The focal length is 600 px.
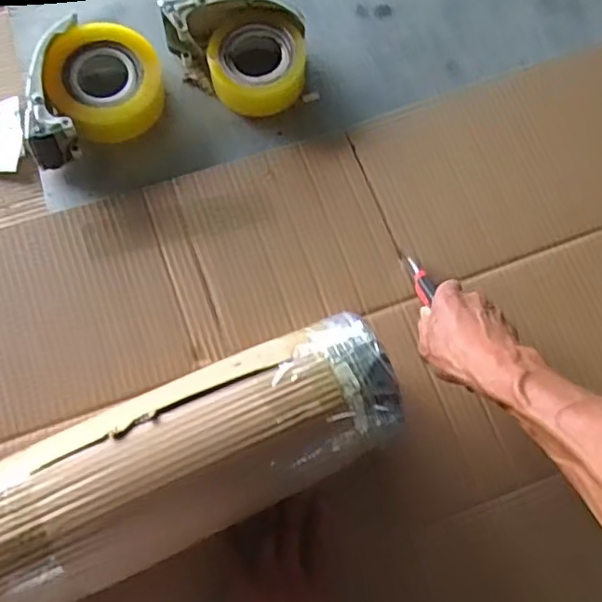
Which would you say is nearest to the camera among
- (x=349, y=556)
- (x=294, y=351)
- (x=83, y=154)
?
(x=294, y=351)

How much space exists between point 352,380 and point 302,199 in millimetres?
247

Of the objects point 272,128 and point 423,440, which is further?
point 272,128

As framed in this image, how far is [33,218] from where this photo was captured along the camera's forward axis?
0.62 meters

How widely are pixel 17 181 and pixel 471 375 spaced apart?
518 mm

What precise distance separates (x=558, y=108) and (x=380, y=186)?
239 millimetres

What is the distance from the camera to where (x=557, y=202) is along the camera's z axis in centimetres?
67.2

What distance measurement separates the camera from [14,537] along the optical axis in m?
0.45

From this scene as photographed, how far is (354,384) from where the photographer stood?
1.635 ft

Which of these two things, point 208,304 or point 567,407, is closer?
point 567,407

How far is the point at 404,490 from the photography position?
0.61 m

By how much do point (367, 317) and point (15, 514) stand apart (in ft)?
1.22

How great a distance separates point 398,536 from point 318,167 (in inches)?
15.75

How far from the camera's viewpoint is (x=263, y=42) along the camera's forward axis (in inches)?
26.19

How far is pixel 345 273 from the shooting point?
65.2cm

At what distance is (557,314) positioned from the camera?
0.65m

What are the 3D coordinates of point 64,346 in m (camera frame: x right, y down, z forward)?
(-0.237, 0.046, 0.601)

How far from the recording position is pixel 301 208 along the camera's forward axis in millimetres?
662

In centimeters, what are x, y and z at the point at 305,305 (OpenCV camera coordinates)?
(0.5, 0.5, 64.2)

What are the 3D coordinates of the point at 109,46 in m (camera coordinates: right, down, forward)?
(-0.206, -0.272, 0.640)

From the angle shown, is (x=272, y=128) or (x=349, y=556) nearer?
(x=349, y=556)

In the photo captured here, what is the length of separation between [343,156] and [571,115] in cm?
27.9

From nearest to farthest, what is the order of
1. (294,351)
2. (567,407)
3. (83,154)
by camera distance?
(567,407) < (294,351) < (83,154)
